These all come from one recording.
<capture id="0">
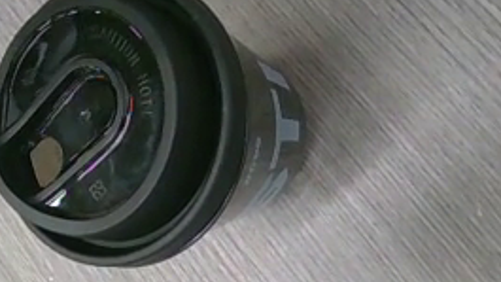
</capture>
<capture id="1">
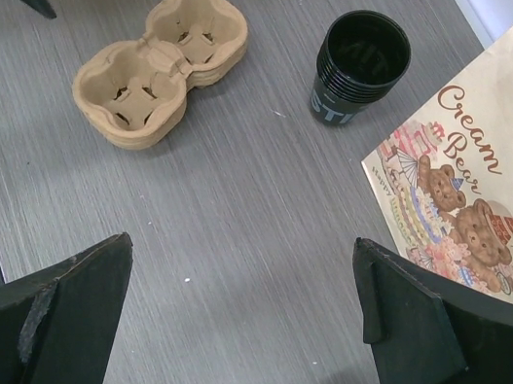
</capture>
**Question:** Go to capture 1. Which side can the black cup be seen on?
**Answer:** Right

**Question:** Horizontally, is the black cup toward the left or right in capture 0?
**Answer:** Left

